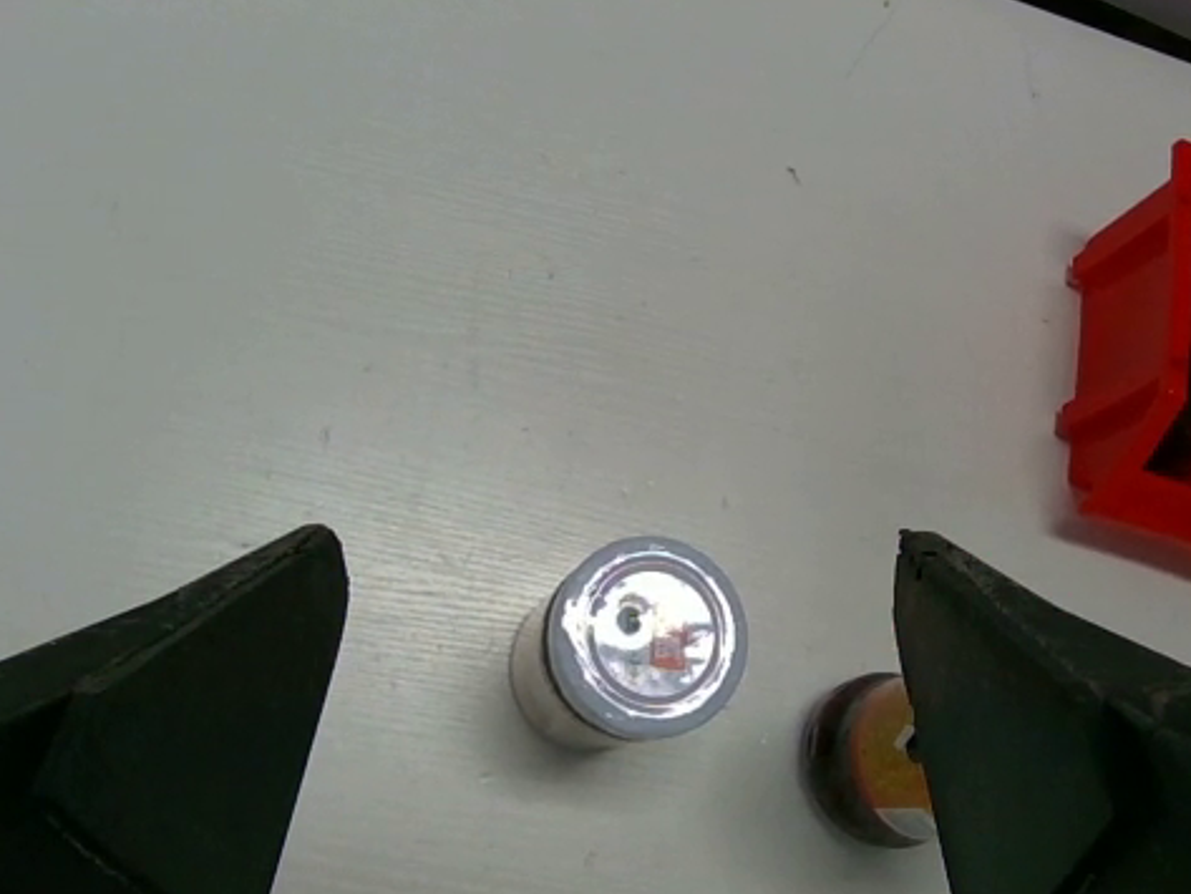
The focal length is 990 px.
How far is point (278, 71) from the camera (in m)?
0.433
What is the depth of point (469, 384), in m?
0.410
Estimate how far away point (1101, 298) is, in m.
0.498
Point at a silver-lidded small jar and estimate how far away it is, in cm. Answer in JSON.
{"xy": [633, 656], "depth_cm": 29.6}
